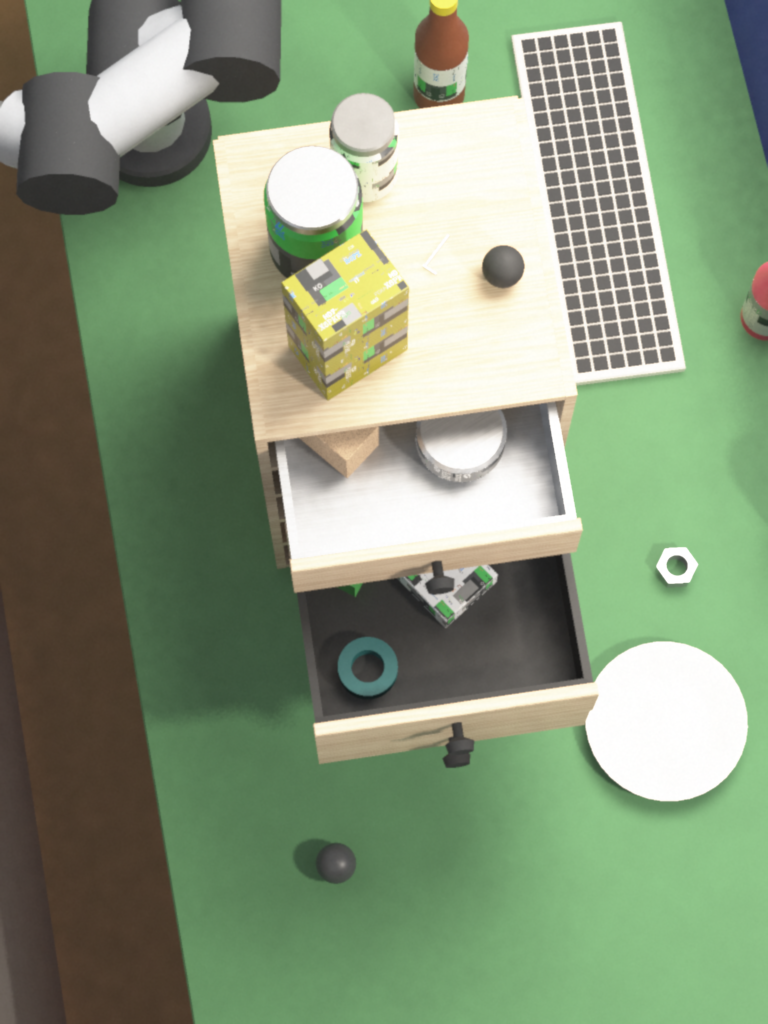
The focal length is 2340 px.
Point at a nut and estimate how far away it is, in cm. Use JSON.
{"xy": [683, 558], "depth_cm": 255.6}
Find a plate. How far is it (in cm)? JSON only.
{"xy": [667, 721], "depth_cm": 251.6}
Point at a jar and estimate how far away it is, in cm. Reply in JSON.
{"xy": [310, 206], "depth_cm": 205.1}
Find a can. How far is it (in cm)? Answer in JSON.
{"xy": [462, 444], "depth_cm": 218.4}
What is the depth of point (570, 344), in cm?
262.6
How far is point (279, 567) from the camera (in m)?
2.563
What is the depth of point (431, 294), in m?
2.172
